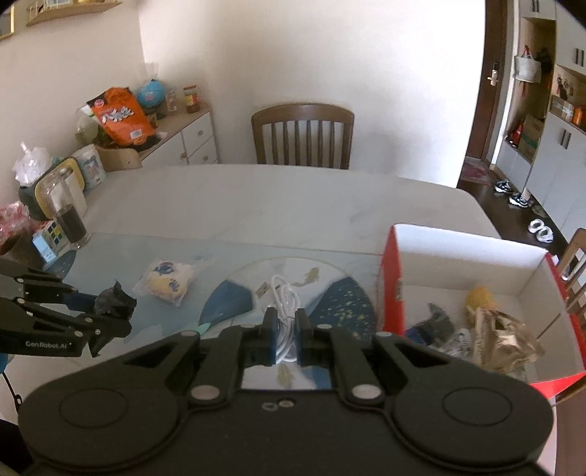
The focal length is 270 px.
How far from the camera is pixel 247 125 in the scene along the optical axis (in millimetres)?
1252

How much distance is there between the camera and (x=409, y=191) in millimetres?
594

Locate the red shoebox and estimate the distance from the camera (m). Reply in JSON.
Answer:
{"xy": [472, 252], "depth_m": 0.328}

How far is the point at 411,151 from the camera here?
1.192 meters

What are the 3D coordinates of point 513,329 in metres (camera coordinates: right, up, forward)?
(0.267, -0.093, 0.229)

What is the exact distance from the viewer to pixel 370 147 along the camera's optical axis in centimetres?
123.0

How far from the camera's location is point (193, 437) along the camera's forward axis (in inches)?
1.65

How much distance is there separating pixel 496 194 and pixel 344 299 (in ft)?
8.579

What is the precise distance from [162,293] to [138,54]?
4.422 ft

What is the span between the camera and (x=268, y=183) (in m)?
0.631

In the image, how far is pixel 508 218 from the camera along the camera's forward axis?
68.88 inches

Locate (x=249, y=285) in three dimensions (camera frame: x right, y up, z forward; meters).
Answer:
(-0.058, -0.053, 0.415)

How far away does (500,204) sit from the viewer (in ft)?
6.222

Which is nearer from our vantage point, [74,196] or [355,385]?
[355,385]

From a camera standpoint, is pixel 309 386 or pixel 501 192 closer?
pixel 309 386

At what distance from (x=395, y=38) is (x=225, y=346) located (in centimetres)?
129.5

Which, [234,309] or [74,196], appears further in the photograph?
[74,196]

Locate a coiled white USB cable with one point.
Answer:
(284, 304)

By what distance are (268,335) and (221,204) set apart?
1.703ft
